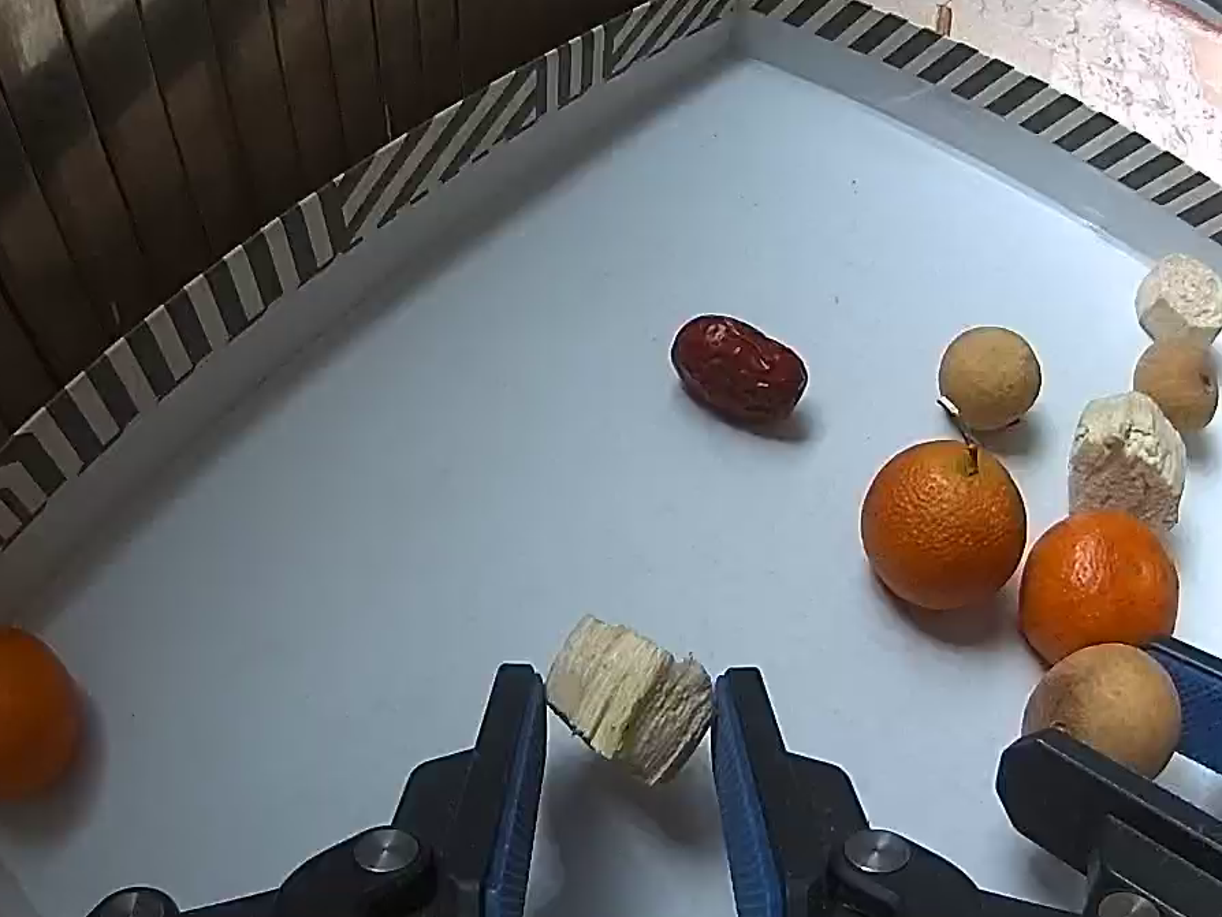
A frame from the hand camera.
Q1. When the red date at (744, 376) and the brown round fruit at (1109, 697) are slid together sideways, which edge of the red date at (744, 376) makes contact, right or left? Format: JSON
A1. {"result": "right"}

Q2. If the left and right halves of the photo were swapped, would the brown round fruit at (1109, 697) end up in the left half? Format: JSON
A2. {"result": "yes"}

Q3. To touch the brown round fruit at (1109, 697), would the camera have to travel farther than the red date at (744, 376) is from it? Format: JSON
A3. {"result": "no"}

